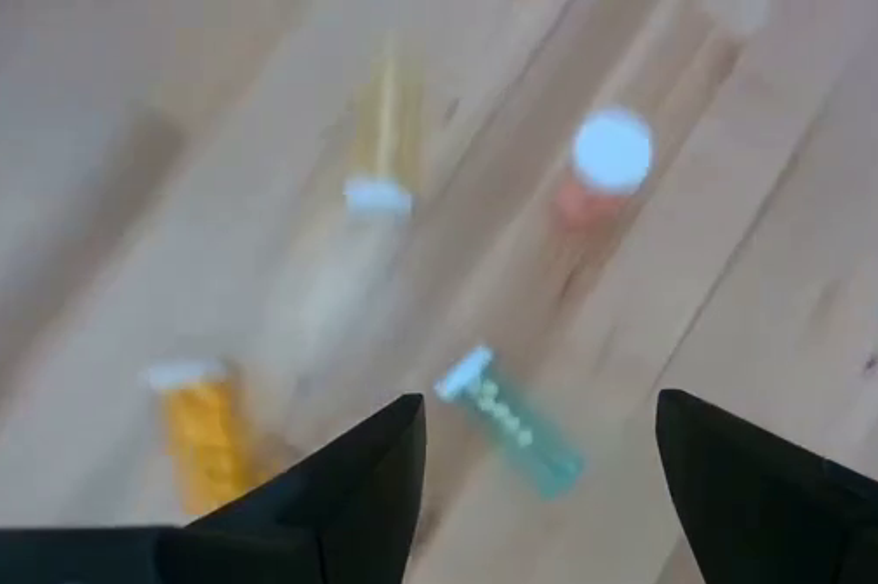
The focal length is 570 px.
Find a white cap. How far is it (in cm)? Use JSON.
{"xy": [614, 132], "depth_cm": 18.6}
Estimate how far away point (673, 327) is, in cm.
24.5
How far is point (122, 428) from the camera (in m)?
0.23
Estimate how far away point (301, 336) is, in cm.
23.8
